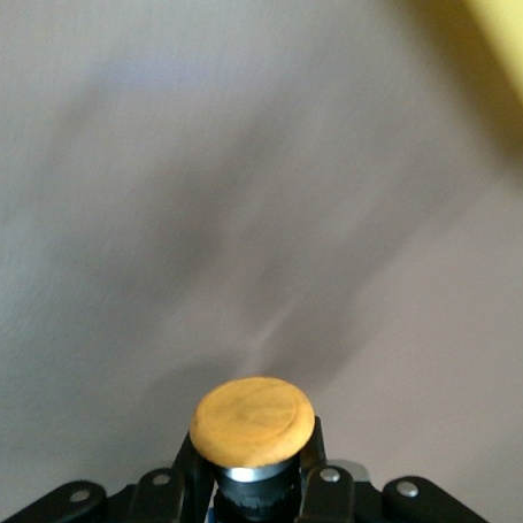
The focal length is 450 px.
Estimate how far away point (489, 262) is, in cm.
21.6
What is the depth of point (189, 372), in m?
0.203
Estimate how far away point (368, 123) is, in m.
0.171
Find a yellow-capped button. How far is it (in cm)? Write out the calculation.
Position in the image: (253, 422)
Edges: (191, 422), (314, 422)
Size in pixels = 314 − 191 = 123 px
Physical size ≈ 3.8 cm
Depth = focal length × physical size / size in pixels = 450 × 3.8 / 123 = 13.9 cm
